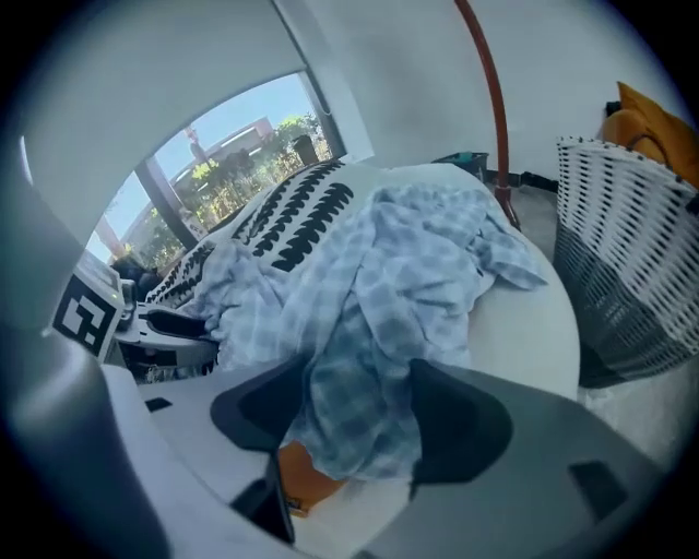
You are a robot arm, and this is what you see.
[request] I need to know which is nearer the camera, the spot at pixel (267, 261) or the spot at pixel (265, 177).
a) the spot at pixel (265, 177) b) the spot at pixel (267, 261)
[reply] b
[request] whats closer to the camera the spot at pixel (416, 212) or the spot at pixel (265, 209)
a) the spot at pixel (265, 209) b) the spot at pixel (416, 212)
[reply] b
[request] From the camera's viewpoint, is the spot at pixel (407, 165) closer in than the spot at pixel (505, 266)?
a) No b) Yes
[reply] a
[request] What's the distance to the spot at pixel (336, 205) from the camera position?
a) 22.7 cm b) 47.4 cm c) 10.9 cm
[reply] a
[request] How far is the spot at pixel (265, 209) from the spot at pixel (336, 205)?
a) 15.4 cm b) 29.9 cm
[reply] a
